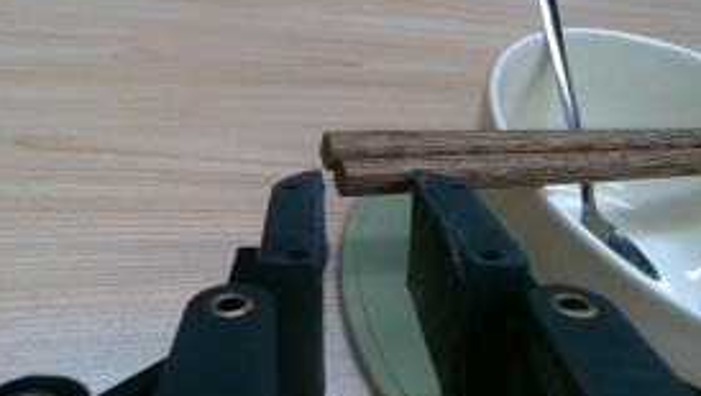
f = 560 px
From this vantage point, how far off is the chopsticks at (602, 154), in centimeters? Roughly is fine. Looks like 12 cm.
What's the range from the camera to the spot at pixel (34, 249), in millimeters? It's 161 mm away.
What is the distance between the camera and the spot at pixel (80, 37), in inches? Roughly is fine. Around 9 in.
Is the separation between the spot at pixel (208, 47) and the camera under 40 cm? yes
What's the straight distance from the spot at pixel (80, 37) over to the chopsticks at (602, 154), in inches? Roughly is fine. Roughly 8 in.
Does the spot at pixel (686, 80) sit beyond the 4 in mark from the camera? yes
